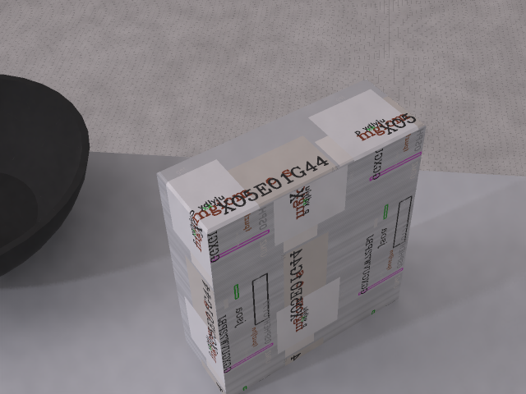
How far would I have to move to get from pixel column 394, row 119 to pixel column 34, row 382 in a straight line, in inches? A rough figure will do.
roughly 6 inches
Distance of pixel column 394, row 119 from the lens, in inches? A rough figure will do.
roughly 9 inches
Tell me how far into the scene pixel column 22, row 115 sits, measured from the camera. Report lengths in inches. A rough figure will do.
roughly 13 inches
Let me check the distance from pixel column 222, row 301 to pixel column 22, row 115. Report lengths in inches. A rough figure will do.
roughly 6 inches
